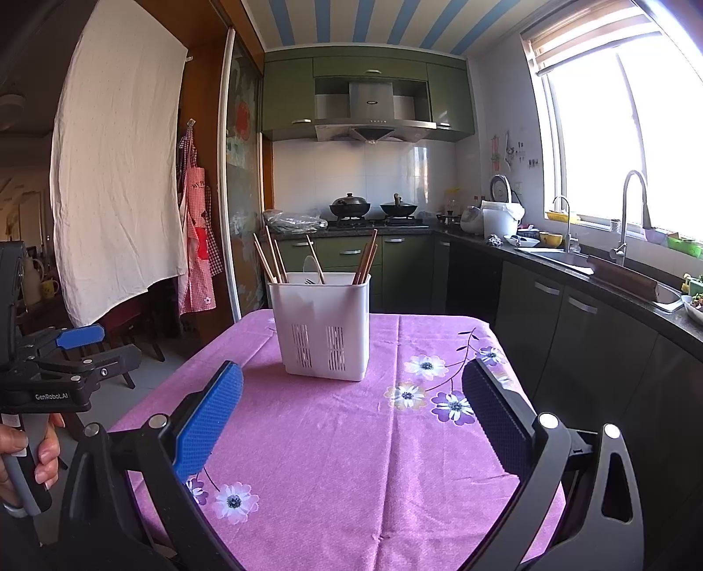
Q: If I'm looking through this camera, how far away is pixel (x=500, y=354)?
(A) 0.43m
(B) 0.26m
(C) 0.09m
(D) 0.15m
A: A
Q: What is the Euclidean distance between pixel (x=405, y=183) and pixel (x=164, y=203)?
(A) 1.19m
(B) 1.96m
(C) 5.28m
(D) 3.22m
A: B
Q: Estimate depth: pixel (x=397, y=268).
(A) 1.30m
(B) 1.96m
A: B
Q: Would you say pixel (x=547, y=204) is behind pixel (x=405, y=183), depth-wise, from the camera's view?
(A) Yes
(B) No
A: B
Q: Which has the larger depth value, pixel (x=480, y=81) or pixel (x=164, y=203)?
(A) pixel (x=480, y=81)
(B) pixel (x=164, y=203)
A: A
